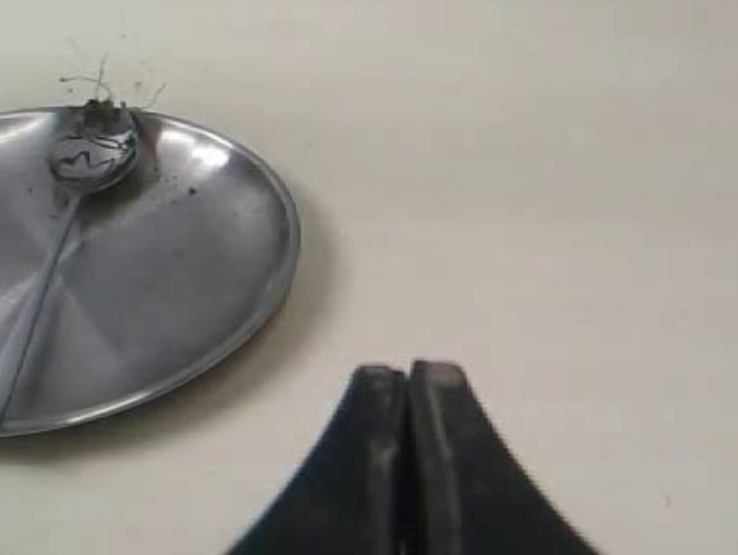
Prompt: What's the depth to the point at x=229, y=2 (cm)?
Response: Its depth is about 60.5 cm.

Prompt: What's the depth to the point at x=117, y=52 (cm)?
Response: Its depth is about 54.4 cm.

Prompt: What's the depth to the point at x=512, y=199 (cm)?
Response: Its depth is about 45.9 cm.

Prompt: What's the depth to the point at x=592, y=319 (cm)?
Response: Its depth is about 39.9 cm.

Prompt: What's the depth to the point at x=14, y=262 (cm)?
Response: Its depth is about 39.7 cm.

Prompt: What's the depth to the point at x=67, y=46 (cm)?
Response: Its depth is about 54.4 cm.

